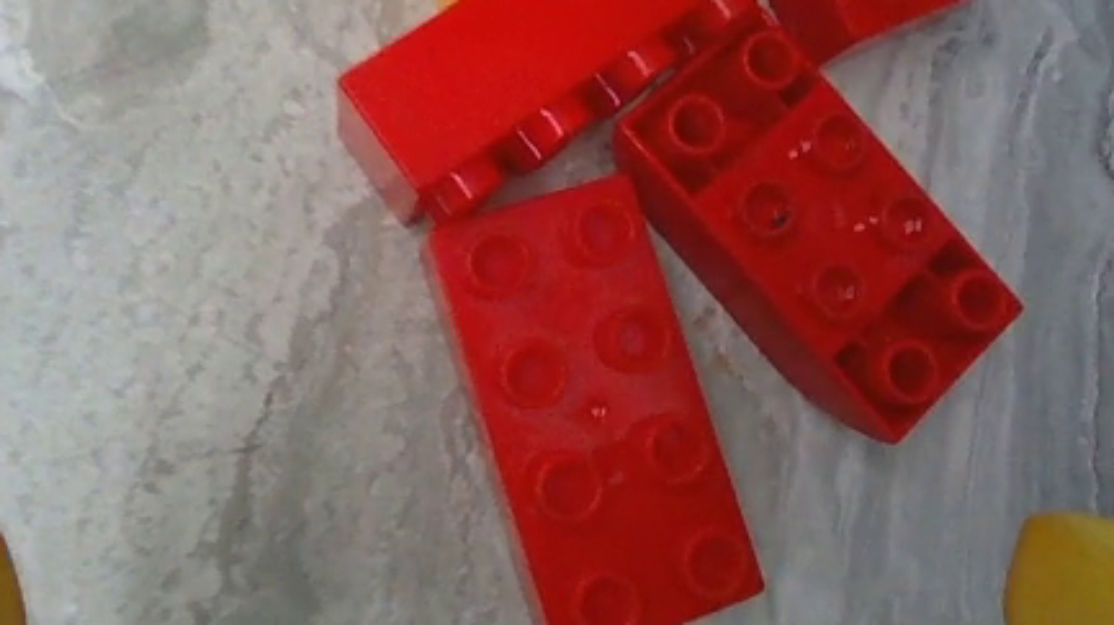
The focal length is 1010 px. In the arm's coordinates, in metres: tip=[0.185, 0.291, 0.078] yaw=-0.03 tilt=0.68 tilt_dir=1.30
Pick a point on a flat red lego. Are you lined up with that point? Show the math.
Flat red lego: pixel (593, 423)
Where the gripper would land if it went straight down: (434, 509)
Gap right in the image ≈ 0.021 m
Gap up in the image ≈ 0.013 m
Image right, in the arm's axes = (cos(yaw), sin(yaw)) = (cos(-0.03), sin(-0.03)) = (1.000, -0.030)
Image up, in the arm's axes = (-sin(yaw), cos(yaw)) = (0.030, 1.000)
Move = gap right × image right + gap up × image up = 0.021 × (1.000, -0.030) + 0.013 × (0.030, 1.000) = (0.021, 0.012) m
Goal = tip + move = (0.185, 0.291) + (0.021, 0.012) = (0.206, 0.303) m
Distance to move = √(0.021² + 0.012²) = 0.024 m
Lined up (within 0.02 m)? 0.024 ≥ 0.02, so no
